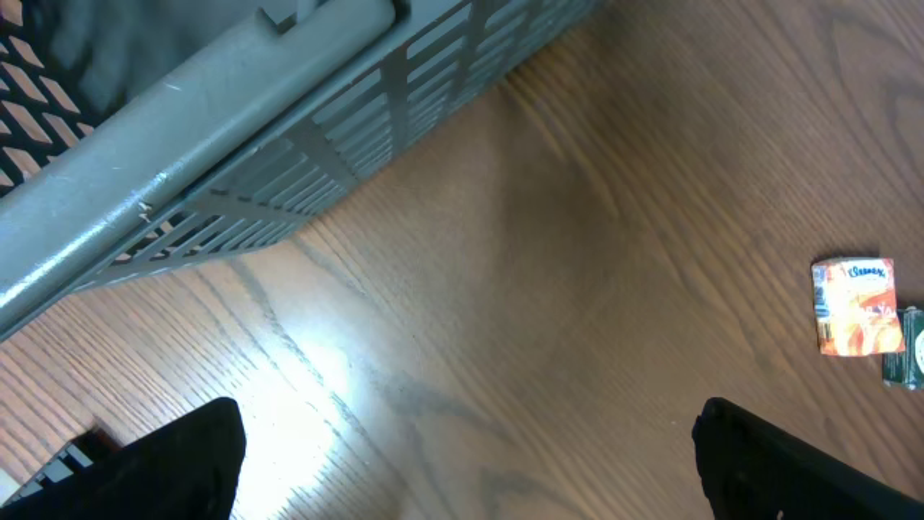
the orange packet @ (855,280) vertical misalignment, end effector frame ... 9.7 centimetres down
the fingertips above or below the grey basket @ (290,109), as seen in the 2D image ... below
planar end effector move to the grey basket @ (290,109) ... 4.6 centimetres left, 5.4 centimetres up
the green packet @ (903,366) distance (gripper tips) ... 44.8 centimetres
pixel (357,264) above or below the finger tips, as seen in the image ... above
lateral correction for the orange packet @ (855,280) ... right
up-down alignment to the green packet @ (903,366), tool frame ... 16.6 centimetres down
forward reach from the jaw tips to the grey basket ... 5.8 centimetres
